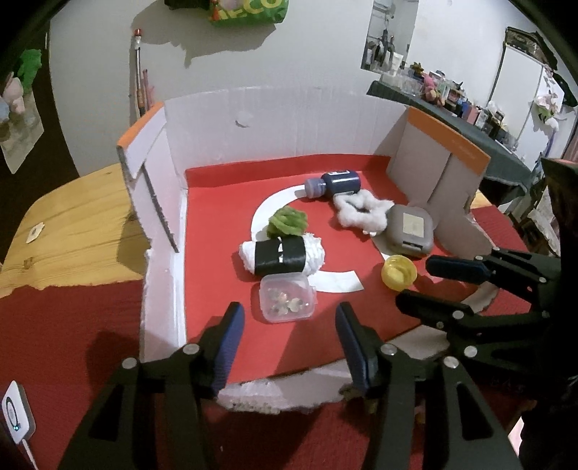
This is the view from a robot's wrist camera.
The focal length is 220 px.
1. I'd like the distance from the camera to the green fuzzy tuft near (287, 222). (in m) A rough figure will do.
0.17
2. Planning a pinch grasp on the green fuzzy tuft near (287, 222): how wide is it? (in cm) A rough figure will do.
3
